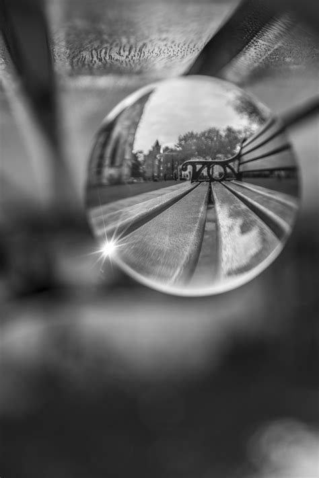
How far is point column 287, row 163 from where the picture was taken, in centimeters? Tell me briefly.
Point column 287, row 163 sits about 26.9 centimetres away.
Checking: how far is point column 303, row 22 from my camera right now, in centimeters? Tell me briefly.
Close to 29.7 centimetres.
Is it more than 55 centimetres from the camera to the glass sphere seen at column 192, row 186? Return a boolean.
false
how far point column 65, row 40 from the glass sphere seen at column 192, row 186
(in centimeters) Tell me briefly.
Around 10.7 centimetres.
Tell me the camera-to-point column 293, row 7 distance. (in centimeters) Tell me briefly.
About 28.9 centimetres from the camera.
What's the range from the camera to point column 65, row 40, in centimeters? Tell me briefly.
Around 31.9 centimetres.
